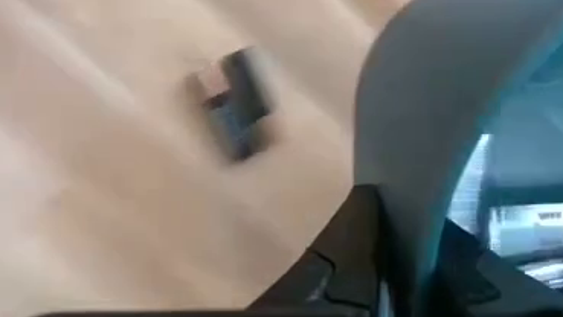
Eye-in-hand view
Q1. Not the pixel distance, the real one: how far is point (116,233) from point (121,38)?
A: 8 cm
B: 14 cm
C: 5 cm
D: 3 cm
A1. A

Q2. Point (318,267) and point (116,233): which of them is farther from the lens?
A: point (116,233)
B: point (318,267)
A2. A

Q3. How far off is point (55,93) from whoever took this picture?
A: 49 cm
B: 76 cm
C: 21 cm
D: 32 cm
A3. C

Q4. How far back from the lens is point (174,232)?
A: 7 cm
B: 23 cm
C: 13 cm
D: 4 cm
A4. B

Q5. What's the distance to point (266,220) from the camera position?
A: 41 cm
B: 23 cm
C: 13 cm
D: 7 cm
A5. B

